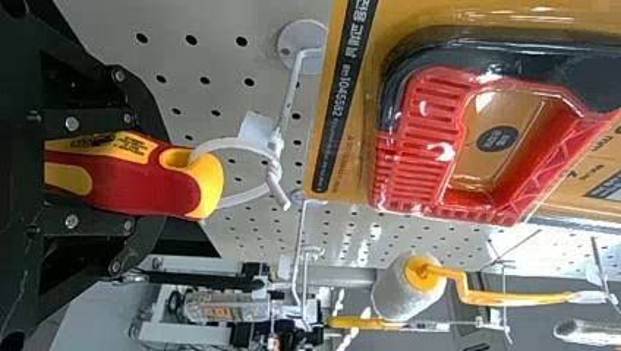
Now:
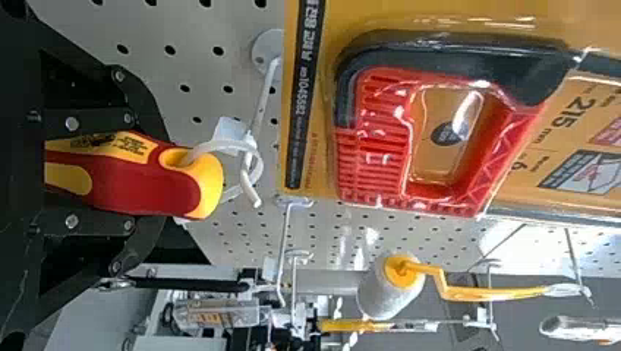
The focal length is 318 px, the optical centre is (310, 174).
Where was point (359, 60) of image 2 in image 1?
[414, 60]
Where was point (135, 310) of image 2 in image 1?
[142, 297]
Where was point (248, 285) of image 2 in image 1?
[263, 283]
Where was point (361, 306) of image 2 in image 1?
[376, 306]
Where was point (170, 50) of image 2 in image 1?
[191, 40]
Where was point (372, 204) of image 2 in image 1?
[406, 211]
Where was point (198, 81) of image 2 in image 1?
[218, 73]
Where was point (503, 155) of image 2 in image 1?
[558, 165]
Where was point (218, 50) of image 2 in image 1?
[242, 40]
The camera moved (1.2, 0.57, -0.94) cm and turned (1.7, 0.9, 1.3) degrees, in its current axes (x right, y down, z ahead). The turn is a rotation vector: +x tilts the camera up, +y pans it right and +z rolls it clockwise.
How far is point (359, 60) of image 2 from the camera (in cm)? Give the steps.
In image 1: (414, 60)
Lens distortion: small
With the camera's turn undone = (414, 60) rotated by (-1.7, -0.9, -1.3) degrees = (405, 69)
Disparity in x = 405 - 359 = 46 px
Pixels from centre = 405 - 310 = 95 px
Depth = (focal length * move right - pixels from centre * move ahead) / disparity = (318 * 1.2 - 95 * (-0.94)) / 46 = (381.6 - (-89.3)) / 46 = 470.9 / 46 = 10.2 cm
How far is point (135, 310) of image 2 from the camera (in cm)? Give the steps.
In image 1: (142, 297)
Lens distortion: small
With the camera's turn undone = (142, 297) rotated by (-1.7, -0.9, -1.3) degrees = (136, 313)
Disparity in y = 313 - 310 = 3 px, too small to triangulate
Depth by eye ≈ 153.4 cm
